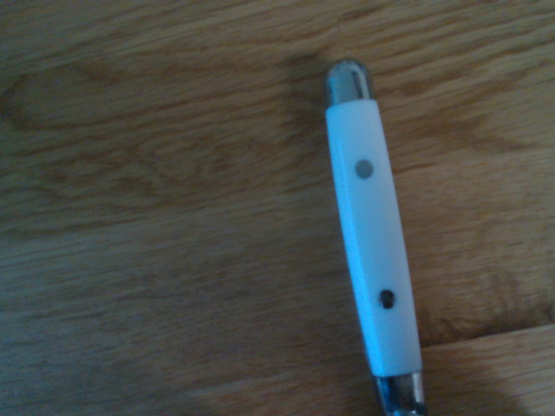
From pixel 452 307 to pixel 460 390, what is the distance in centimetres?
2.3

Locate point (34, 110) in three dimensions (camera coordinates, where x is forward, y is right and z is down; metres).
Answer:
(0.159, -0.073, -0.028)

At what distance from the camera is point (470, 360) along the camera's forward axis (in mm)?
149

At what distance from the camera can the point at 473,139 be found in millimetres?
155

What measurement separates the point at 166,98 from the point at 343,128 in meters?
0.055

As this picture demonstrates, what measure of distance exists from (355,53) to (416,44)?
0.060ft

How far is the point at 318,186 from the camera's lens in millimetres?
155

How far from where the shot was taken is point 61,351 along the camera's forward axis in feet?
0.500

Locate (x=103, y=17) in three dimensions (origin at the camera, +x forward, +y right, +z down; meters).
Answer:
(0.162, -0.053, -0.057)

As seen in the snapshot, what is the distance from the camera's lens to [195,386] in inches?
5.93

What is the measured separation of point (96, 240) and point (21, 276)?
24 millimetres

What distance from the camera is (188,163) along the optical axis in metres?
0.157

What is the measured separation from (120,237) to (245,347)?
0.049 metres

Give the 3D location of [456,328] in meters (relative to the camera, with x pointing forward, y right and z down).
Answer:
(0.150, 0.050, 0.036)

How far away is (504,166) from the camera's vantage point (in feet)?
0.505

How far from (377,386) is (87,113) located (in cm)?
11.4

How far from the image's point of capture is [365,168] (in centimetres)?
14.1

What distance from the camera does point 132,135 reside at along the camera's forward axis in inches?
6.21
